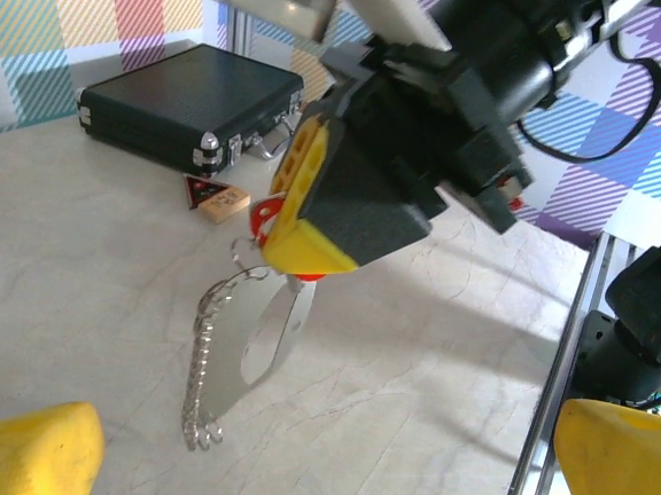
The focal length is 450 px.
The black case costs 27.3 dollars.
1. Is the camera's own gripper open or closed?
It is open, with its yellow fingers wide apart.
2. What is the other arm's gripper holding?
It is holding a red item with a flat silver metal piece and a chain hanging below.
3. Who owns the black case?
Can't tell from the photo.
4. Is the distance from the camera to the surface at <251, 91> smaller than the distance from the camera to the surface at <313, 48>? Answer yes or no.
Yes
5. Estimate how far from the lens the spot at <264, 212> is.
Roughly 0.19 metres
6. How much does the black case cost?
27.3 dollars
7. Work out how far the surface at <98, 126> is from the camera's viewpoint.
Roughly 0.59 metres
